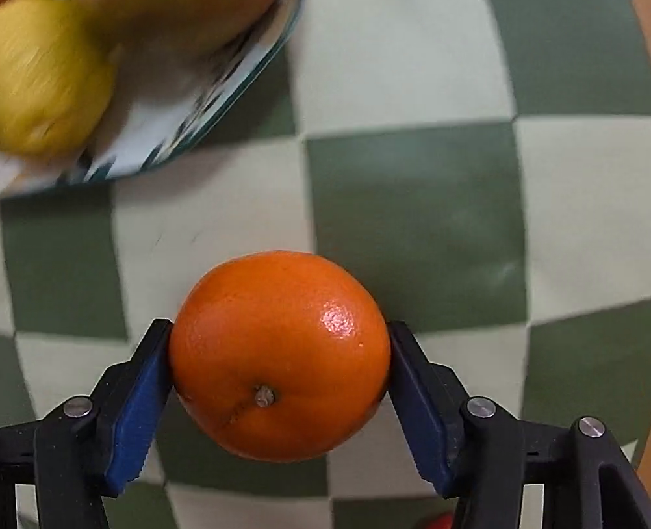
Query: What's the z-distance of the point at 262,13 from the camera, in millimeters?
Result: Approx. 99 mm
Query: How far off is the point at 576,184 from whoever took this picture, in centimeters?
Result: Approx. 12.7 cm
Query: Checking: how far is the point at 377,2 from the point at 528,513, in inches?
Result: Approx. 9.1 in
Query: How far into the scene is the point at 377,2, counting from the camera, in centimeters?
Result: Approx. 12.4 cm
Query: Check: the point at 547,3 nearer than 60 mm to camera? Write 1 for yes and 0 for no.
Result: 0
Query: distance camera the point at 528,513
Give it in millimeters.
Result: Approx. 148 mm
